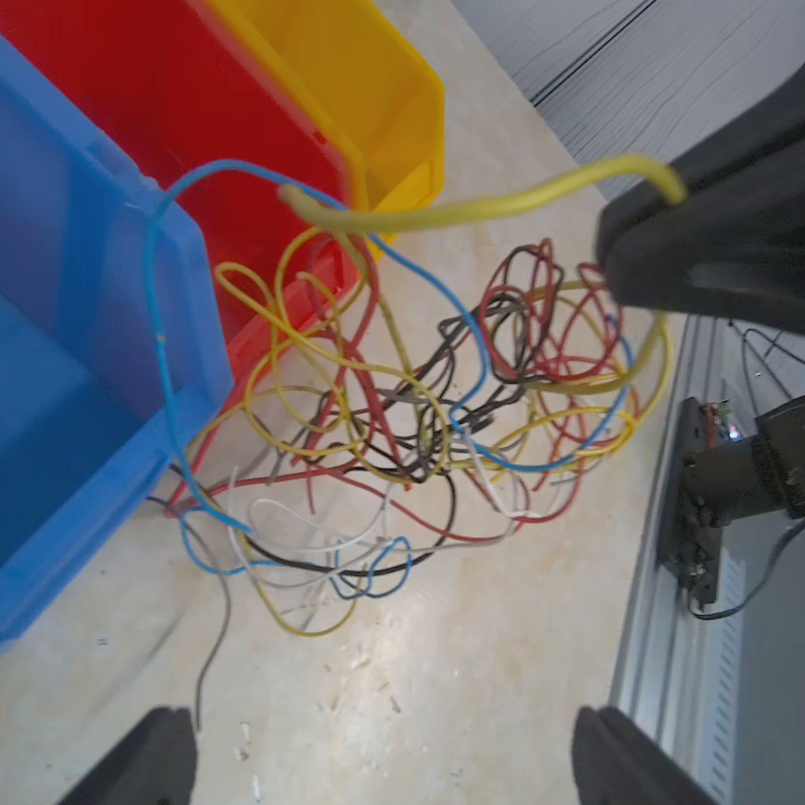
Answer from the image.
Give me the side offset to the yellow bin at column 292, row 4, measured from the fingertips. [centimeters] left: 4.6
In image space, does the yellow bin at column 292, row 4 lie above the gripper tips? yes
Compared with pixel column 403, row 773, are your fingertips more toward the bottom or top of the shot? top
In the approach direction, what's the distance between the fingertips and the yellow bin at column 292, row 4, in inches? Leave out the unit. 12.6
